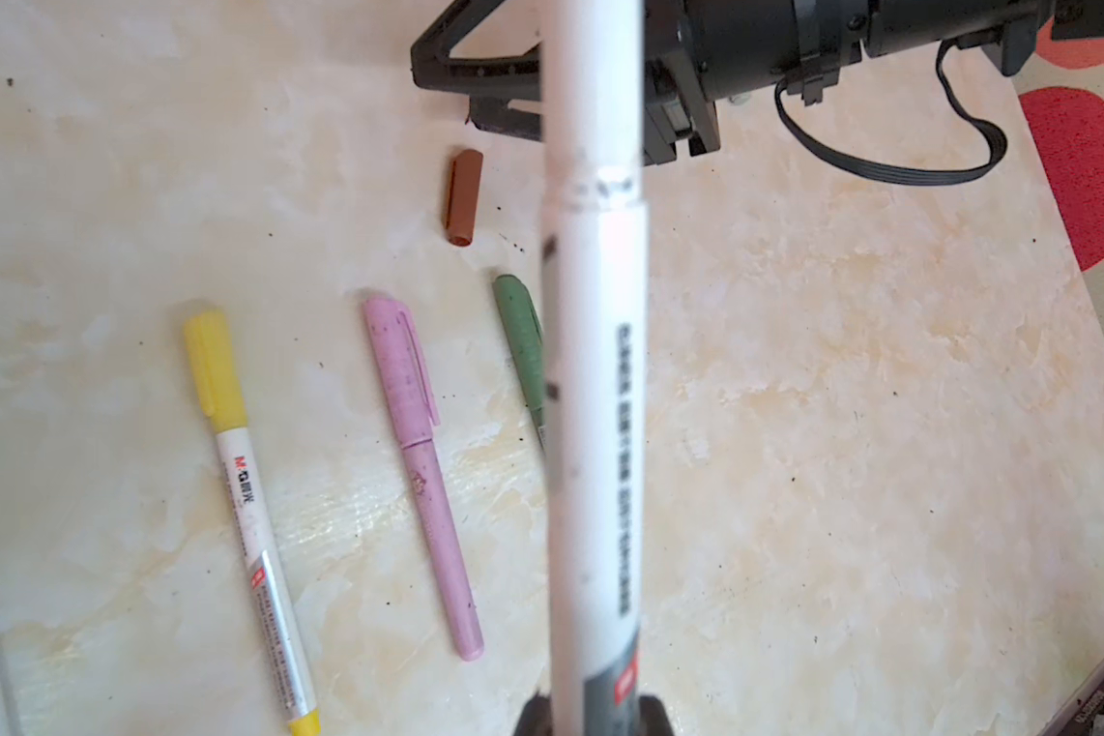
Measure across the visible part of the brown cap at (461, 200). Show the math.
Physical size ≈ 4.6 cm
Edge pixels: (455, 245), (468, 148)
Apparent size = sqrt((468 - 455)^2 + (245 - 148)^2) = 98 px
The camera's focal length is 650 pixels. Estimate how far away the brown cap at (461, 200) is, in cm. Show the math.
Depth = focal length * physical size / apparent size = 650 * 4.6 / 98 = 30.5 cm
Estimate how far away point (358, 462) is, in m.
0.251
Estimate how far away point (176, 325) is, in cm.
23.1
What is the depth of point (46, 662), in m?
0.193
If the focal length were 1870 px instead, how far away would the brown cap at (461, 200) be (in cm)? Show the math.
Depth = focal length * physical size / apparent size = 1870 * 4.6 / 98 = 87.8 cm
